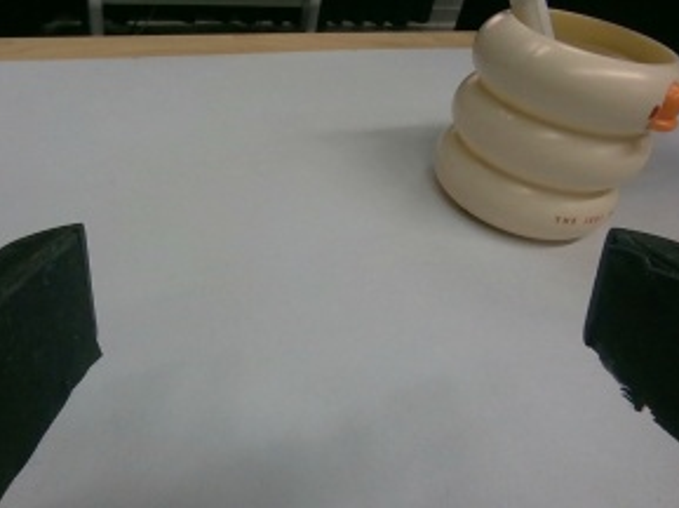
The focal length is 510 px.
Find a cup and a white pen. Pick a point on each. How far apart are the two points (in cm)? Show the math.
Cup: pixel (567, 99), depth ≈ 22.5 cm
White pen: pixel (527, 1), depth ≈ 25.2 cm
Difference in the image plane ≈ 5.6 cm
Depth difference = 25.2 - 22.5 = 2.7 cm
Total distance = √(difference in the image plane² + depth difference²) = √(5.6² + 2.7²) = 6.2 cm
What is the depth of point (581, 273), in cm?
26.2
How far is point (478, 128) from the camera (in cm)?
25.7
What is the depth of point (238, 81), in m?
0.381
